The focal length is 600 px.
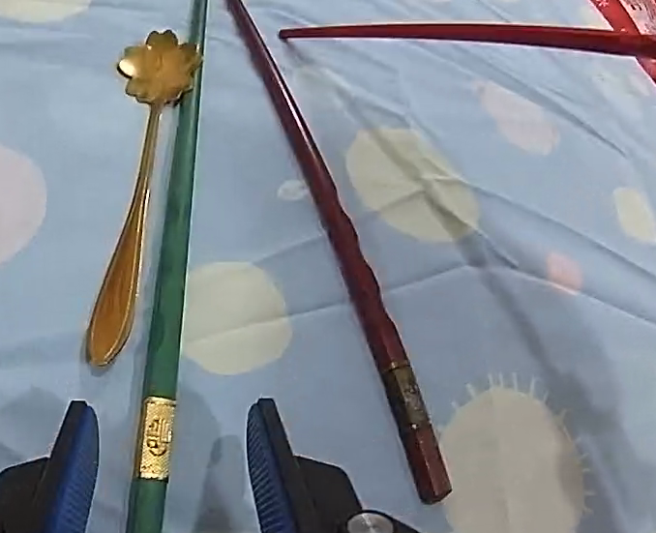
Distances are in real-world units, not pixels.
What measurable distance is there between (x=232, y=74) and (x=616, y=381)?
0.186 metres

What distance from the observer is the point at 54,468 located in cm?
8.7

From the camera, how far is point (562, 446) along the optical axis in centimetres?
18.4

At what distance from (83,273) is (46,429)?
4.3cm

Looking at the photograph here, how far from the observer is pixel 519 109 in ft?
0.909

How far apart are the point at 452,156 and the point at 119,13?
14.1cm

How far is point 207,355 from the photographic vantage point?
0.485 feet

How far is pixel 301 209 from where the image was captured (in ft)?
0.609

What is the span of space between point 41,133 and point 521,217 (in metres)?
0.180

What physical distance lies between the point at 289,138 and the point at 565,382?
0.129m

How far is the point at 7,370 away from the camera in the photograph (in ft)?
0.402

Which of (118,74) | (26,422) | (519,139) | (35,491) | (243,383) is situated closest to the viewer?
(35,491)

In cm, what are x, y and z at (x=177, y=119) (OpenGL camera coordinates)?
(-4.8, 4.8, -18.4)

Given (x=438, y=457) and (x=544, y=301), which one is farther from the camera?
(x=544, y=301)

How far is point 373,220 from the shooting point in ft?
0.642

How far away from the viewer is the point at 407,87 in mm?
245

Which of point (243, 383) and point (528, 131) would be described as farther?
point (528, 131)

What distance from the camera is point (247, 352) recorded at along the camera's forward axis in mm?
153

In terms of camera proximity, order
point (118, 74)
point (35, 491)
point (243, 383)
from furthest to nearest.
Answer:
point (118, 74)
point (243, 383)
point (35, 491)

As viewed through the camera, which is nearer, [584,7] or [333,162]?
[333,162]

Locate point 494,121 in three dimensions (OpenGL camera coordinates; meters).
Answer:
(0.079, 0.064, -0.261)

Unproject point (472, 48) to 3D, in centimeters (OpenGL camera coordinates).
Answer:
(8.0, 11.0, -29.1)

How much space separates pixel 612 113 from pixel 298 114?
233 millimetres
